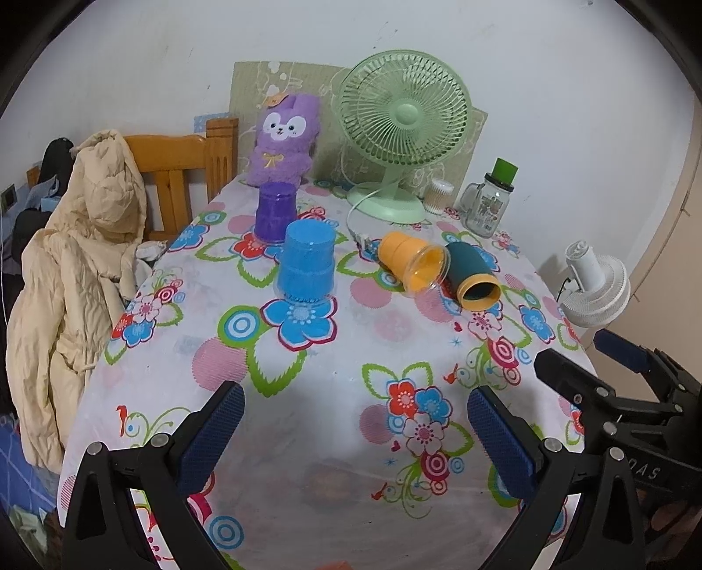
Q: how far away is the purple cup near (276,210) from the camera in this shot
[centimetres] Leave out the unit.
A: 33.9
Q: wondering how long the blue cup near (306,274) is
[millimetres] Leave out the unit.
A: 91
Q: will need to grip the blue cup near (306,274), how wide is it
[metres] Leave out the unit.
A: 0.060
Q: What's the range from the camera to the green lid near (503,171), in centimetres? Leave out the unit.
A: 46.0
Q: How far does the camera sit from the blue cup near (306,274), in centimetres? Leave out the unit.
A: 27.8
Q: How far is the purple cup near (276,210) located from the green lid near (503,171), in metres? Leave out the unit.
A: 0.470
